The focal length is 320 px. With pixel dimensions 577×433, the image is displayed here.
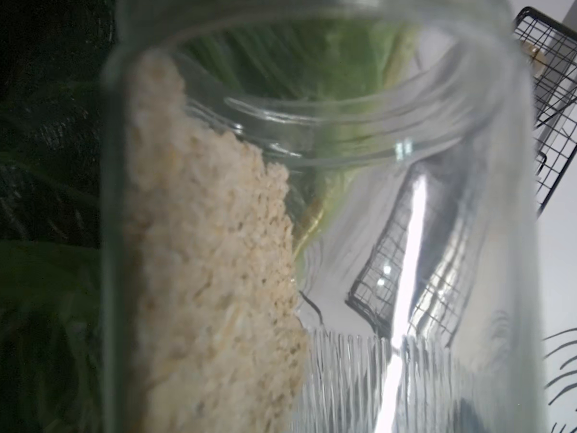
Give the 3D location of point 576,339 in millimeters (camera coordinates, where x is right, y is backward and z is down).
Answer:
(357, -349, 142)

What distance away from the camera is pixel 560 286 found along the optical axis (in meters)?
0.362

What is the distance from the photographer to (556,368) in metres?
0.349

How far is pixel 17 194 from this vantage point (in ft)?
0.505

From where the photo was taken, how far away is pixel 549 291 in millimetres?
363

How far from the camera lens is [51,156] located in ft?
0.565

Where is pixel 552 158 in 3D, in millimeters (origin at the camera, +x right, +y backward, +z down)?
(351, -387, -72)

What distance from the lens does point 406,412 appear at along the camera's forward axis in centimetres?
12.5

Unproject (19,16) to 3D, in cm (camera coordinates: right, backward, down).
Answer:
(-13.7, -19.0, -9.7)

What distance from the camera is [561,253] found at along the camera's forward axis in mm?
367

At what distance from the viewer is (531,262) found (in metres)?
0.366

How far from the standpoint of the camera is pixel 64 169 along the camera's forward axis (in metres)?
0.170
